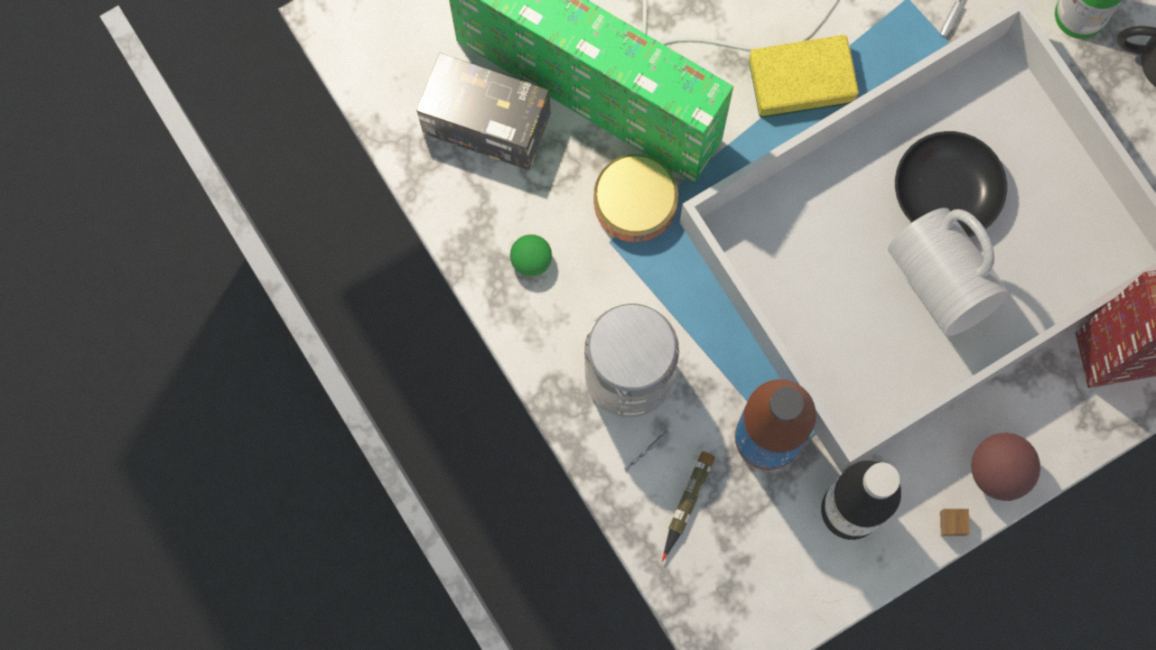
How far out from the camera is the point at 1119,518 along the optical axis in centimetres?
285.0

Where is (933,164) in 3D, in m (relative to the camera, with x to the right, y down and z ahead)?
(0.361, -0.163, 2.167)

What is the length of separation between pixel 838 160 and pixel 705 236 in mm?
185

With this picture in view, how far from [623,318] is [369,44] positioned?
43.7 cm

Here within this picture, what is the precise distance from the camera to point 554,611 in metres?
2.83

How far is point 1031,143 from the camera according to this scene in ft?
7.13

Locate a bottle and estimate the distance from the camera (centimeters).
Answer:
(775, 424), 194.3 centimeters

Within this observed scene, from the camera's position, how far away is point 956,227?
6.808ft

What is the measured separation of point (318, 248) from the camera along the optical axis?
293.0cm

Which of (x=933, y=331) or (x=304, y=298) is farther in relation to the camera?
(x=304, y=298)

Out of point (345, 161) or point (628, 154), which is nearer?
point (628, 154)

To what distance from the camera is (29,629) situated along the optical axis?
9.278ft

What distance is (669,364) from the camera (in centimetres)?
198.7

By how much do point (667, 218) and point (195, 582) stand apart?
3.386ft

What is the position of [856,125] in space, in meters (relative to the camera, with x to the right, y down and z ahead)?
(0.285, -0.205, 2.180)

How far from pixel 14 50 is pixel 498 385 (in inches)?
32.81

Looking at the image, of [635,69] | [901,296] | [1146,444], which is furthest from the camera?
[1146,444]

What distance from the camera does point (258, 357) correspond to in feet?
9.52
